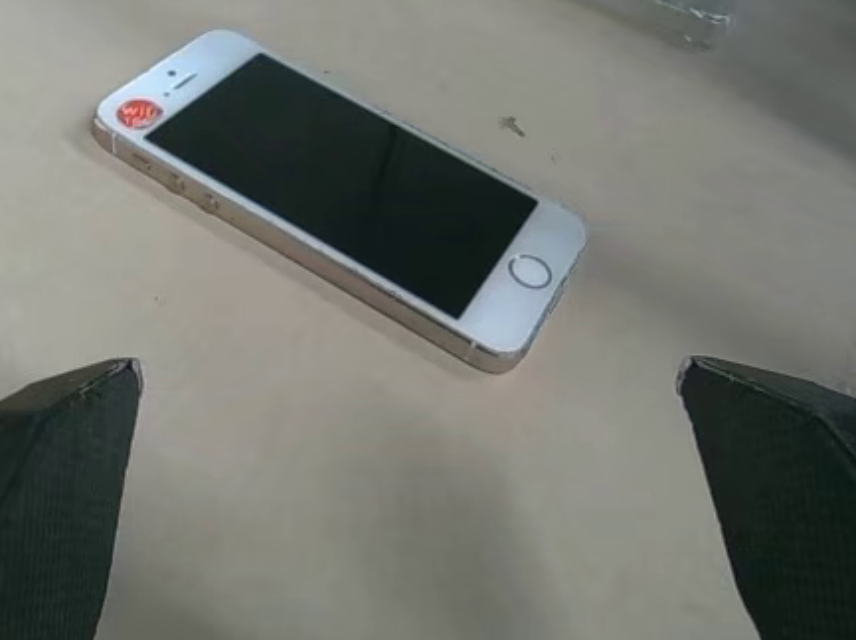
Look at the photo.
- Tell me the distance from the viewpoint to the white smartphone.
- 18.7 cm or so.
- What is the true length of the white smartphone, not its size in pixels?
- Looks like 11.7 cm.
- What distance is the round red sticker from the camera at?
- Roughly 18.9 cm.
